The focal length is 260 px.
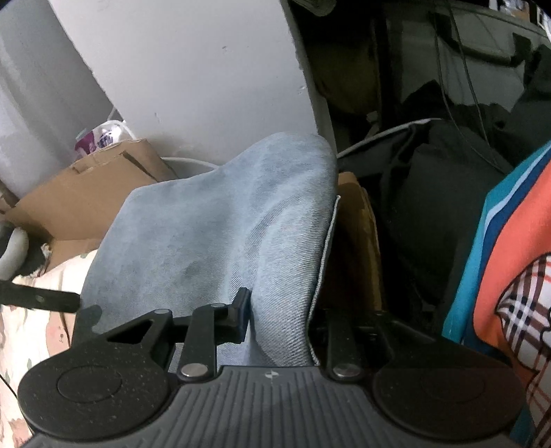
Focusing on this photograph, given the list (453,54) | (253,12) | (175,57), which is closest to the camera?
(253,12)

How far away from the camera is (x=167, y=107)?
27.9 centimetres

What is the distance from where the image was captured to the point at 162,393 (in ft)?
0.14

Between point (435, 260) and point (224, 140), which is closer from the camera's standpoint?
point (435, 260)

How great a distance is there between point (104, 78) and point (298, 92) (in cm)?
24.7

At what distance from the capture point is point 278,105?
274mm

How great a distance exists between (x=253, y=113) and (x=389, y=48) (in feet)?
0.86

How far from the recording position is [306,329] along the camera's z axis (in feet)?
0.29

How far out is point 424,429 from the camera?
0.03 m

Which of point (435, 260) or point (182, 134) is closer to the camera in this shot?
point (435, 260)

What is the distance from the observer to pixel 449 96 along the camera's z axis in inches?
12.71

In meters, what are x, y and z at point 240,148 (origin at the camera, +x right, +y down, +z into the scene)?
(-0.045, -0.099, 0.327)

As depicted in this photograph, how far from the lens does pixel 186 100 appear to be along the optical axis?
0.27 meters

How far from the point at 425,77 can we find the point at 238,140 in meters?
0.33

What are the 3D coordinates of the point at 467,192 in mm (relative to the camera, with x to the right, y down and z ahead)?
(179, -31, 190)

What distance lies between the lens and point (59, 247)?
0.66 meters

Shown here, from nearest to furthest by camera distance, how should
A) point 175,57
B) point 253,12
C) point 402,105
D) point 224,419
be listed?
1. point 224,419
2. point 253,12
3. point 175,57
4. point 402,105

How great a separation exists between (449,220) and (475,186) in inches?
1.80

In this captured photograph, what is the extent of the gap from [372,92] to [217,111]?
0.33 meters

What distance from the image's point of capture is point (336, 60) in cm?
41.1

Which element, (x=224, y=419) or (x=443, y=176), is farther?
(x=443, y=176)

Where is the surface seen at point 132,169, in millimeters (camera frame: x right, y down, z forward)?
(-192, -74, 303)

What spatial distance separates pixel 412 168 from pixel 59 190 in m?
0.65
